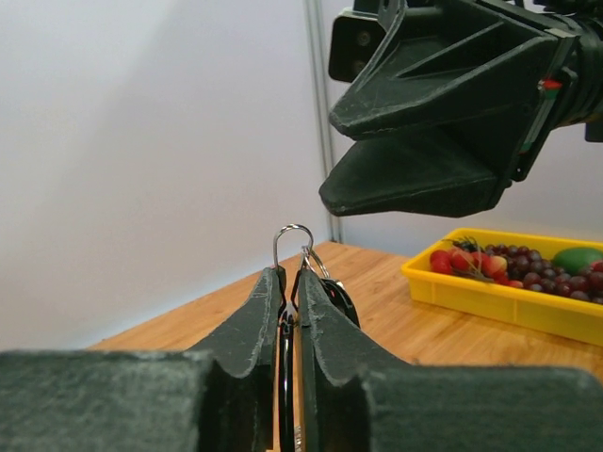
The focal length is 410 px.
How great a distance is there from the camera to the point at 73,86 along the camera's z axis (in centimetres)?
64.8

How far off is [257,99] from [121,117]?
1.010ft

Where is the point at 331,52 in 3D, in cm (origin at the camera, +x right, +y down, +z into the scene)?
(1.9, -11.2, 26.2)

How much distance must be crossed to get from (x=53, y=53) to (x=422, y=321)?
2.341 feet

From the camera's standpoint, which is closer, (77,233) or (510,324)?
(510,324)

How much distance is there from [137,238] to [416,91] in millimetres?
704

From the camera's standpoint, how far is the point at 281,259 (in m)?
0.994

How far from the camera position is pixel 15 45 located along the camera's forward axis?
588mm

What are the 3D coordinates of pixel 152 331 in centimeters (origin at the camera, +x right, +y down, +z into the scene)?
(-26.5, 18.8, 71.2)

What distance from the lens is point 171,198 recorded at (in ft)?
2.583

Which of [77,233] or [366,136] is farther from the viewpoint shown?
[77,233]

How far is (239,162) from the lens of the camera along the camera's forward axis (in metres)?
0.886

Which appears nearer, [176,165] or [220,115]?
[176,165]

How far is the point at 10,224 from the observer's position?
24.03 inches

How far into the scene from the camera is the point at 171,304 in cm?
81.0

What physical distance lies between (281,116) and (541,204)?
1.873ft

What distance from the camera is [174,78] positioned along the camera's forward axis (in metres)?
0.764
